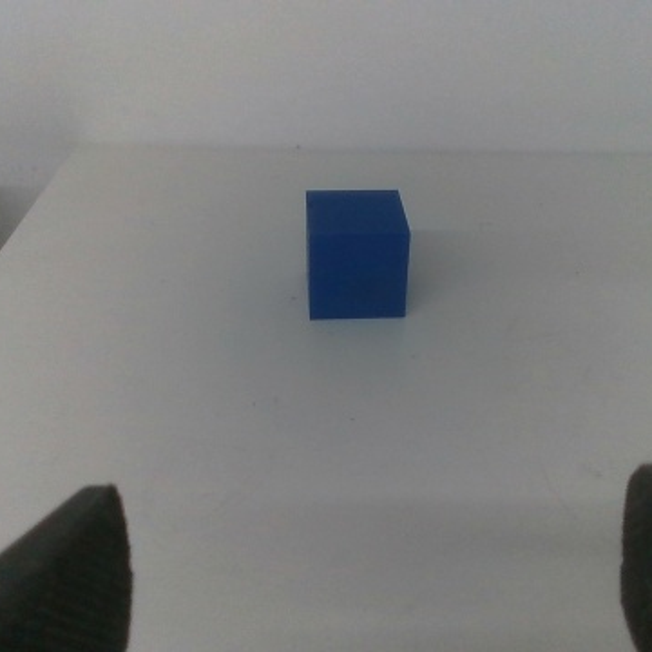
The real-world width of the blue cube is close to 5.0 cm.
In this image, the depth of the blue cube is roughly 40.9 cm.
